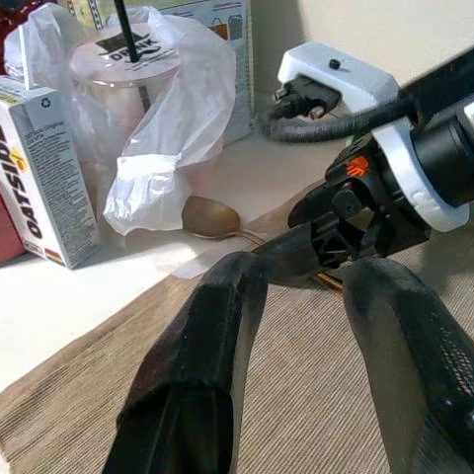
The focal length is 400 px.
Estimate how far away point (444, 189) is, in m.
0.171
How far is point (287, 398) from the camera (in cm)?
18.0
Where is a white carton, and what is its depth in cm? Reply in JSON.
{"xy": [17, 123], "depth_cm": 21.0}
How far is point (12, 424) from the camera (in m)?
0.181
